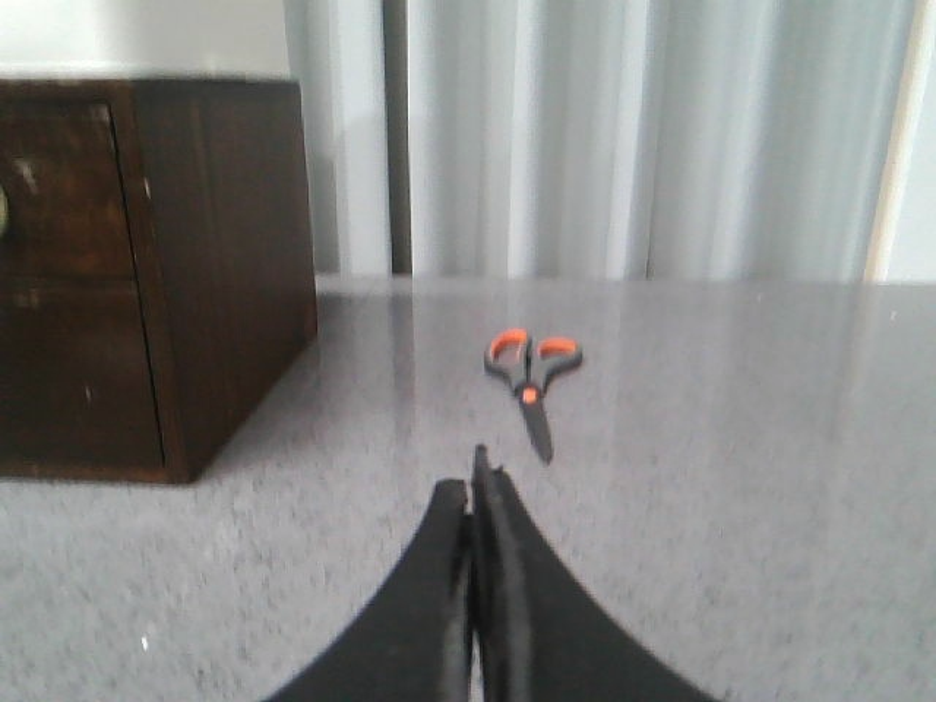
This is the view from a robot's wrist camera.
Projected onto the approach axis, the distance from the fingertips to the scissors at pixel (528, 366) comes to 413 millimetres.
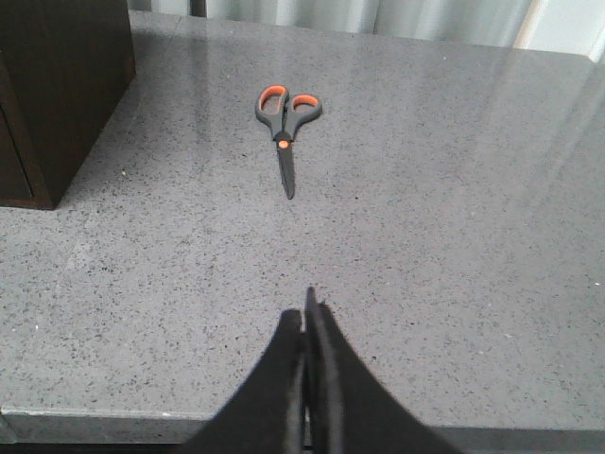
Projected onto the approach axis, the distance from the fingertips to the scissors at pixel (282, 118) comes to 434 millimetres.
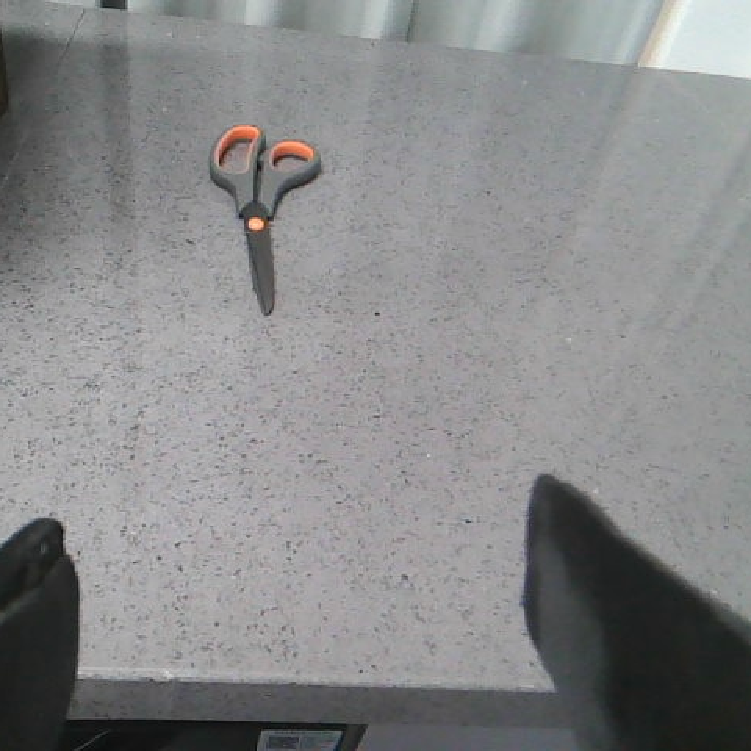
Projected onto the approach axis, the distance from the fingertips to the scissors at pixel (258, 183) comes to 443 millimetres.
